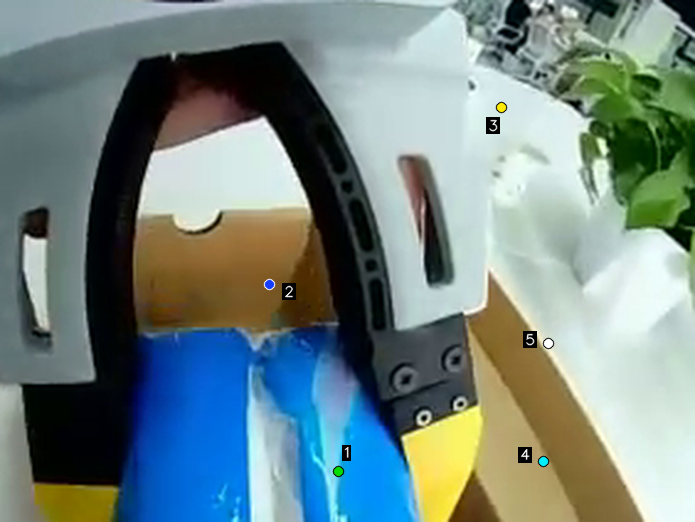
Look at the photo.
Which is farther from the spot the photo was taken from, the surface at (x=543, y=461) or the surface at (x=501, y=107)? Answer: the surface at (x=501, y=107)
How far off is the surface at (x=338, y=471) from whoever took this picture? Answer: about 9.0 cm
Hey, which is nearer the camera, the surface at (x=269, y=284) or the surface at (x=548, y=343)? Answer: the surface at (x=269, y=284)
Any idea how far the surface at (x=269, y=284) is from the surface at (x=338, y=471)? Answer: about 26.3 cm
